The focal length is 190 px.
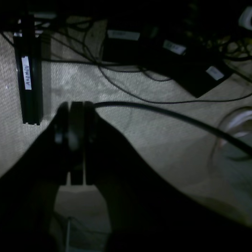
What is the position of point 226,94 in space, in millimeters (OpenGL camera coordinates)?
(326, 105, -710)

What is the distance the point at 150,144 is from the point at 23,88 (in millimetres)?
518

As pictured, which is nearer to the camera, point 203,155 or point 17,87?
point 17,87

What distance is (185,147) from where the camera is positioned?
0.85 m

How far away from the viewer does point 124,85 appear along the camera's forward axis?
2.111 ft

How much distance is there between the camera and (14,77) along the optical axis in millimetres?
555

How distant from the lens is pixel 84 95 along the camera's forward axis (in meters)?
0.64

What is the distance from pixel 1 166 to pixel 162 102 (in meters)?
0.73

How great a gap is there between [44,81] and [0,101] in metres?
0.17

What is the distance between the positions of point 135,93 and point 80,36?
24.8 cm

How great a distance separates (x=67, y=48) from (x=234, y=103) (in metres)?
0.59

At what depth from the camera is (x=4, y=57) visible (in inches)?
20.27

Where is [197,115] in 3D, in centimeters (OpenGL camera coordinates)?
(25.3, 3.7, -75.6)

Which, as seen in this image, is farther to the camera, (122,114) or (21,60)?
(122,114)

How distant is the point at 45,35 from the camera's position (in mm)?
514

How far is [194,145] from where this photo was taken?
84.5cm

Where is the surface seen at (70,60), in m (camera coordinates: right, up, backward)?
(-0.168, 0.198, -0.568)

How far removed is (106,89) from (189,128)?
354 millimetres

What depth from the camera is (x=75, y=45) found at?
54.5 cm

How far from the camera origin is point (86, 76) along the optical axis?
0.61 metres
